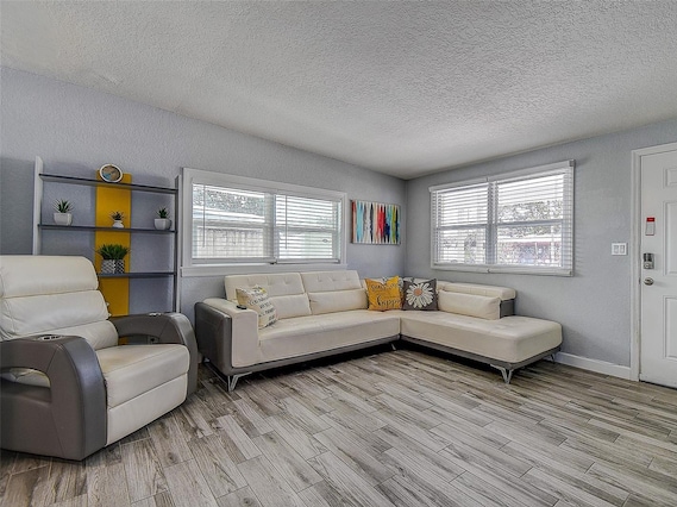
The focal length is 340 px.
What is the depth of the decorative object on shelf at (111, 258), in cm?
282.8
